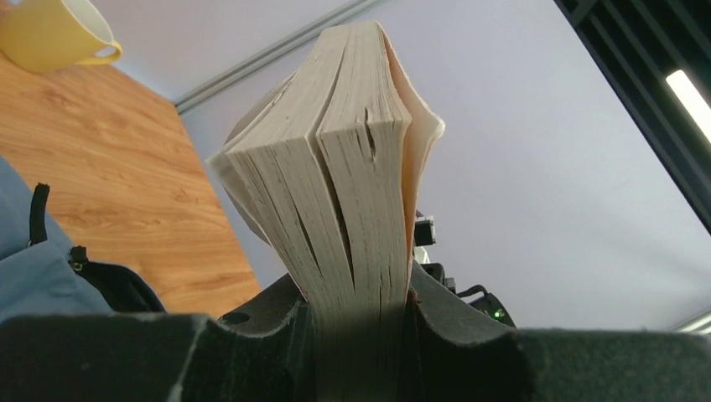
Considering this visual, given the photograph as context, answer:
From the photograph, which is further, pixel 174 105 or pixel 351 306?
pixel 174 105

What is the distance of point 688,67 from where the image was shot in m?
1.710

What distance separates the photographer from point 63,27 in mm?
428

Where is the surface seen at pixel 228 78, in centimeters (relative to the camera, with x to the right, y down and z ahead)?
(-33.3, -31.4, 89.7)

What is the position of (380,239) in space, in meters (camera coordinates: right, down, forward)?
(0.004, 0.008, 0.080)

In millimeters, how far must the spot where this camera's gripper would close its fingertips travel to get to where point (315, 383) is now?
62

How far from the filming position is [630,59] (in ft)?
6.391

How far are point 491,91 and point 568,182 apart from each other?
0.276 metres

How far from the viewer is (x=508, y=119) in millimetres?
851

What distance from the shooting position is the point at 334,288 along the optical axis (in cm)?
8.5

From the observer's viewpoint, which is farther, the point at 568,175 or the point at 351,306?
the point at 568,175

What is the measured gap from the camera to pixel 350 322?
89 millimetres

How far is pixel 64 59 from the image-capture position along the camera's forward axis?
46.1cm

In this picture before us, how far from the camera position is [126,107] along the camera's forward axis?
2.117 ft

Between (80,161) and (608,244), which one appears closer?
(80,161)

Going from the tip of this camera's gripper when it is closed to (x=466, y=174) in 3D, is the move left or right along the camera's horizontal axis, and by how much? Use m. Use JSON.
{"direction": "right", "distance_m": 0.243}

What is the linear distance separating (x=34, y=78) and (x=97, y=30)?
0.100m

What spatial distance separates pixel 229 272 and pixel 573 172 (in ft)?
2.568

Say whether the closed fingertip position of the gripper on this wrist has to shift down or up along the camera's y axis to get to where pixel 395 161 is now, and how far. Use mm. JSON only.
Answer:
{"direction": "up", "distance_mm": 26}

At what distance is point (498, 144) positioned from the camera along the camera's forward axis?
84.6cm

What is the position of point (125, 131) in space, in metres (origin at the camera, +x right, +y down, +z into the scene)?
(-0.398, -0.123, 0.602)

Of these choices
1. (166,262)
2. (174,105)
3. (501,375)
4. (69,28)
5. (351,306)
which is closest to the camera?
(501,375)

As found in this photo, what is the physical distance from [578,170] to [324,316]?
90.7cm

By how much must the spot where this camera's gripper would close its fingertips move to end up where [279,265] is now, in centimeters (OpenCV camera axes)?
(-19.4, 12.8, 70.7)

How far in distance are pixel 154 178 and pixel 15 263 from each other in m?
0.427

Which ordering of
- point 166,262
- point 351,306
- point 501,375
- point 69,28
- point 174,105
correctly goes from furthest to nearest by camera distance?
point 174,105 > point 166,262 > point 69,28 > point 351,306 > point 501,375
